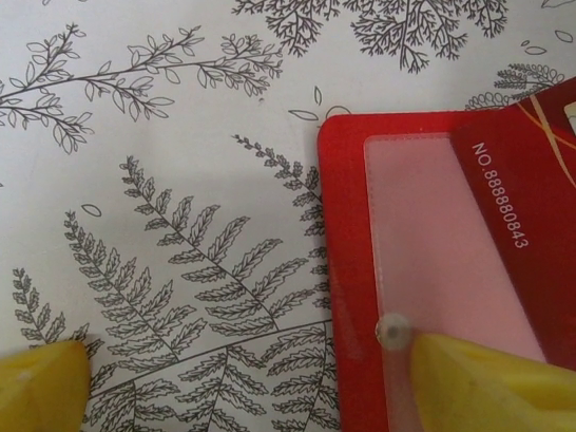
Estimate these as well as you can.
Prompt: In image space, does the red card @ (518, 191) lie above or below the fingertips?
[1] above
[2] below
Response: 1

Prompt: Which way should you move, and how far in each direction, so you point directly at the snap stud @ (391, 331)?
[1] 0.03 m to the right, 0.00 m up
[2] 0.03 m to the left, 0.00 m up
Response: 1

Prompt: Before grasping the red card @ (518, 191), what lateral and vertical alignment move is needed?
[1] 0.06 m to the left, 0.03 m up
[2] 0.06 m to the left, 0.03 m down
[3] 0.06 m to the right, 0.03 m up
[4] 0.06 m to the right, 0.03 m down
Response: 3

